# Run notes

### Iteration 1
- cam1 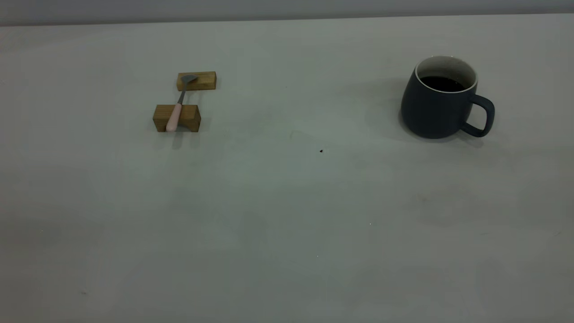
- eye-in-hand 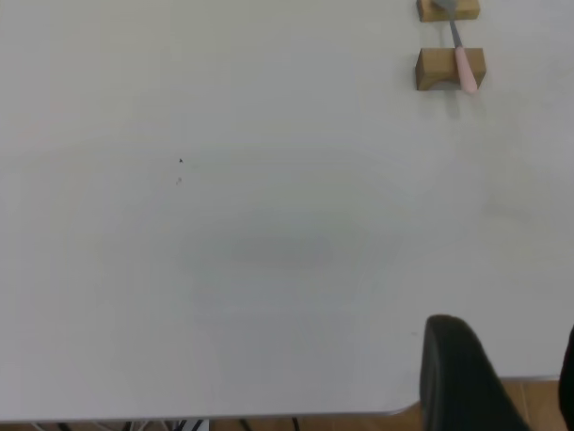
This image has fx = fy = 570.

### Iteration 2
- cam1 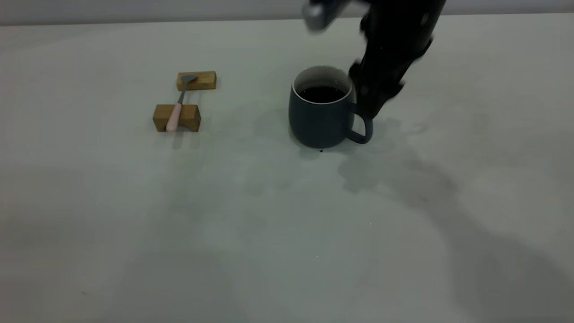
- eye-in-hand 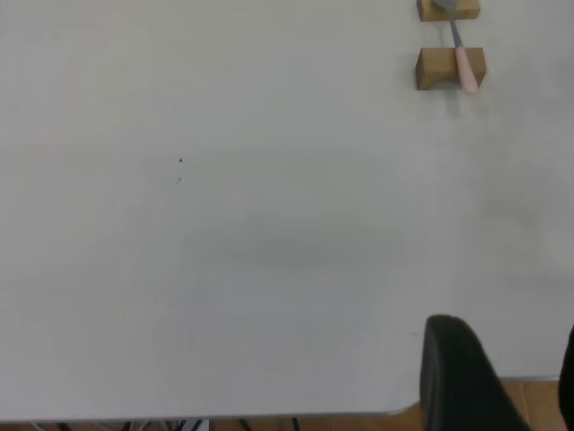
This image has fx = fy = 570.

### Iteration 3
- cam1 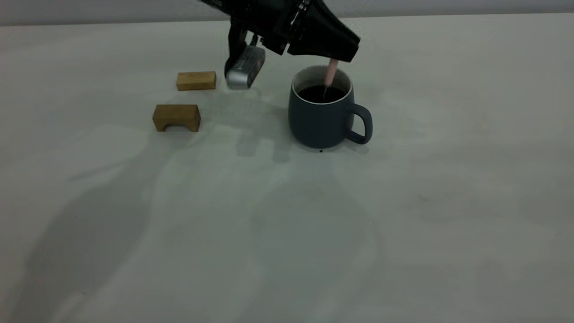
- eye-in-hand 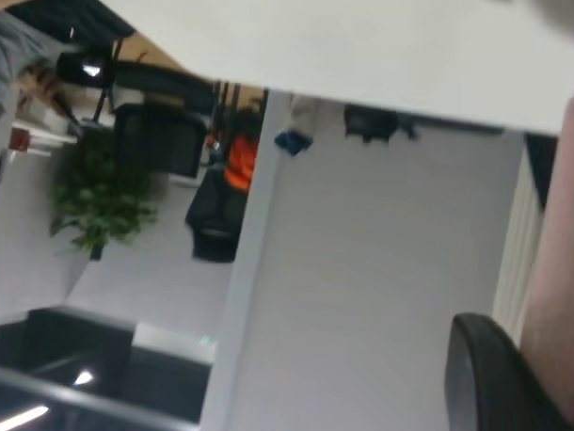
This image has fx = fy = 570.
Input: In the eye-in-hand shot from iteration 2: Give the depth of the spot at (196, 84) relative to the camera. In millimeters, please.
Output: 584
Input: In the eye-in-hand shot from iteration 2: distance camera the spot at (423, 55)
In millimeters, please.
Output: 558
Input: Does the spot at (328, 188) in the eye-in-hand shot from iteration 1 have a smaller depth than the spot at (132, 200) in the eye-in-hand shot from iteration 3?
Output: Yes
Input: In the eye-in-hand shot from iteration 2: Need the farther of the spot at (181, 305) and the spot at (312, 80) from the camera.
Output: spot at (312, 80)
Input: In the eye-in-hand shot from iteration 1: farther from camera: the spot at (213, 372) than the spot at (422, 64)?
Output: No
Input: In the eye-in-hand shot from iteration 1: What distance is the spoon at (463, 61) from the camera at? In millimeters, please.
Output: 547
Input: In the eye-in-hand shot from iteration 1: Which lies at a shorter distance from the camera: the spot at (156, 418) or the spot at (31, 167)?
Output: spot at (156, 418)
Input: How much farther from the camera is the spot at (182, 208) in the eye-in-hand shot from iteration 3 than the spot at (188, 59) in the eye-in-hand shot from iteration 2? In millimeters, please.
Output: 5427
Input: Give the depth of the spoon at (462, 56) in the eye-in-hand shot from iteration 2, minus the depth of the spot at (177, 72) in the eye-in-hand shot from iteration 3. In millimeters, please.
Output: -2276
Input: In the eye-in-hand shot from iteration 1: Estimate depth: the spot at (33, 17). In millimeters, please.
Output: 628
